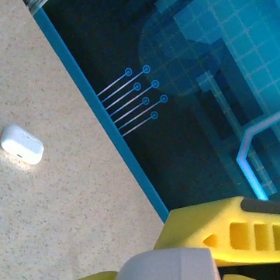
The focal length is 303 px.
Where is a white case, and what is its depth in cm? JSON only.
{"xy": [21, 144], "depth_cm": 41.1}
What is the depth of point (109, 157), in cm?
61.6
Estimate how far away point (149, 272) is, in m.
0.07
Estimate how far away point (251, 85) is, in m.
0.60
